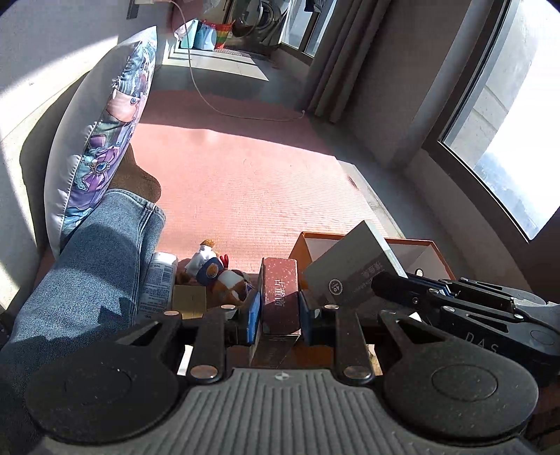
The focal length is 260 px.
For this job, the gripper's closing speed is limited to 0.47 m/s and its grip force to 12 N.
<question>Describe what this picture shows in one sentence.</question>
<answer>A black gripper reaches over a pink surface by a window, with a printed pillow, blue denim, a small soft toy and an open brown box around it.</answer>
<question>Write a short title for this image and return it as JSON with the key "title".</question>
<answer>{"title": "Gripper at work beside a sunny window"}</answer>
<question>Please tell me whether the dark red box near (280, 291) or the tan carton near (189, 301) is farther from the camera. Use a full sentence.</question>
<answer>Between the dark red box near (280, 291) and the tan carton near (189, 301), the greater distance from the camera belongs to the tan carton.</answer>
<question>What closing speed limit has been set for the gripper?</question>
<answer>The closing speed limit is 0.47 m/s.</answer>
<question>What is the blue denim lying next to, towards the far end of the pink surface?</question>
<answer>The denim is next to a pillow with a colourful print.</answer>
